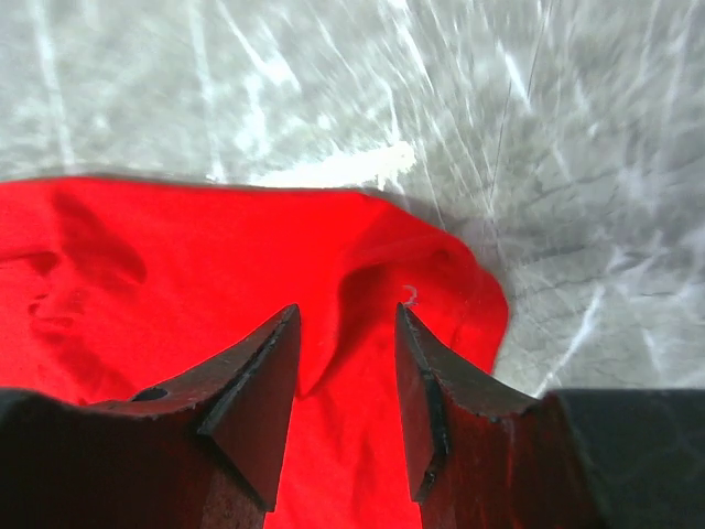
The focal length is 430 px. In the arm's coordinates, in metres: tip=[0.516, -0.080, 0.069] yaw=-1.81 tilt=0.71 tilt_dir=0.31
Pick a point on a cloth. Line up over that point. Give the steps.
Cloth: at (133, 280)
Spot straight below the gripper: (389, 280)
Error right in the image: about -0.159 m
Error up in the image: about -0.022 m
Image right, in the arm's axes = (cos(yaw), sin(yaw)) = (cos(-1.81), sin(-1.81)) = (-0.237, -0.972)
Image up, in the arm's axes = (-sin(yaw), cos(yaw)) = (0.972, -0.237)
Move = error right * image right + error up * image up = -0.159 * (-0.237, -0.972) + (-0.022) * (0.972, -0.237) = (0.016, 0.160) m
Goal = tip + move = (0.516, -0.080) + (0.016, 0.160) = (0.532, 0.080) m
Length of the move = sqrt(0.016^2 + 0.160^2) = 0.161 m
Lined up before moving (within 0.02 m)? 0.161 >= 0.02, so no
